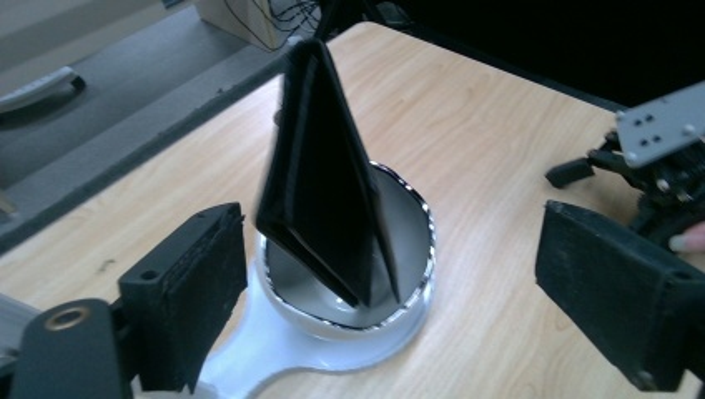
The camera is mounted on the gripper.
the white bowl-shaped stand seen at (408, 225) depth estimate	294 millimetres
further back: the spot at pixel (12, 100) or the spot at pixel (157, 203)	the spot at pixel (12, 100)
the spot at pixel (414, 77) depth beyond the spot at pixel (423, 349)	216 millimetres
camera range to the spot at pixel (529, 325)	302 millimetres
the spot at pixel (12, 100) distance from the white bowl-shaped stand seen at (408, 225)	1761 millimetres
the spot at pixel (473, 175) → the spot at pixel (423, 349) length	198 millimetres
